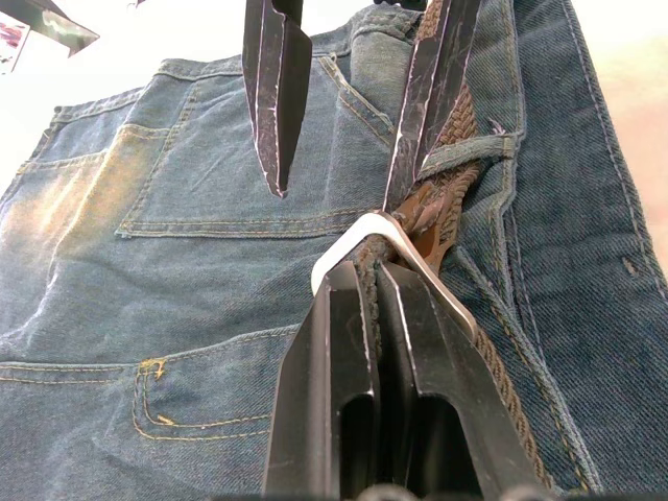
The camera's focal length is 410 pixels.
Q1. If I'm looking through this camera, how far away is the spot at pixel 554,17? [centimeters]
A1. Approx. 19.7 centimeters

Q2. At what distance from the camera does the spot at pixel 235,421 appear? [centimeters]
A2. Approx. 16.6 centimeters

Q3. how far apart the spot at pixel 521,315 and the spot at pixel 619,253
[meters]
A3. Approx. 0.039 meters

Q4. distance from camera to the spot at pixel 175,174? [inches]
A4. Approx. 10.9 inches

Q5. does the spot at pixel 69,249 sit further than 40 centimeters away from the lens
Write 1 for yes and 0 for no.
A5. 0

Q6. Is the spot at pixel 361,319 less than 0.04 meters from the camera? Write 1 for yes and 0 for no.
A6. 0

